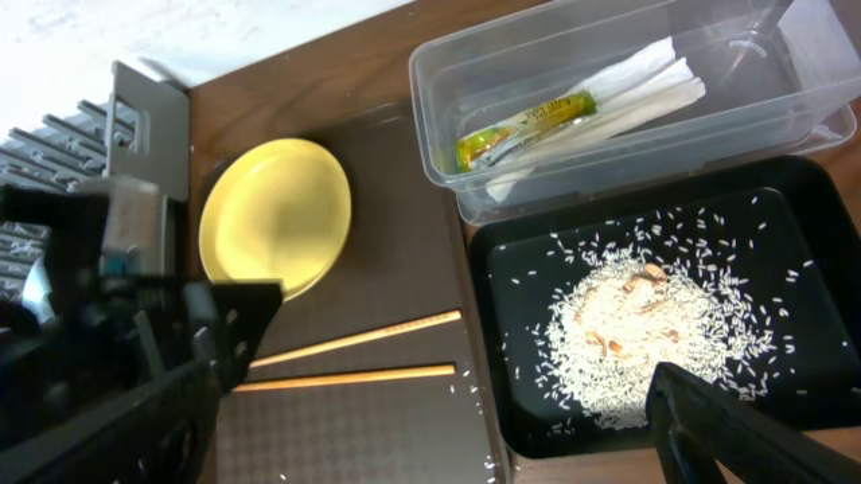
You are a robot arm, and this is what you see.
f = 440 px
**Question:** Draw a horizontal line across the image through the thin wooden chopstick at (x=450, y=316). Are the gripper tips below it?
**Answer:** Yes.

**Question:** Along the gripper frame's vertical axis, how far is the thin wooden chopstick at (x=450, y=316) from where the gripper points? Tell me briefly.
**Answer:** The gripper should go 15.7 cm down.

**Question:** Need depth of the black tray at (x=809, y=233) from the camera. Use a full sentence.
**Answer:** Measured from the camera, the black tray at (x=809, y=233) is 33.5 cm away.

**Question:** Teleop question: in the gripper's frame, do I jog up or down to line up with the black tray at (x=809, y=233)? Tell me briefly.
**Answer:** The gripper should go down.

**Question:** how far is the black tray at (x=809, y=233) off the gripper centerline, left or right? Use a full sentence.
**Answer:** The left/right gap between the gripper fingers and the black tray at (x=809, y=233) measures 29.6 cm to the right.

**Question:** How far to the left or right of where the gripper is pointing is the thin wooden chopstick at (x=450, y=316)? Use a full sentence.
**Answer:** With respect to the gripper tips, the lateral displacement of the thin wooden chopstick at (x=450, y=316) is 2.0 cm to the right.

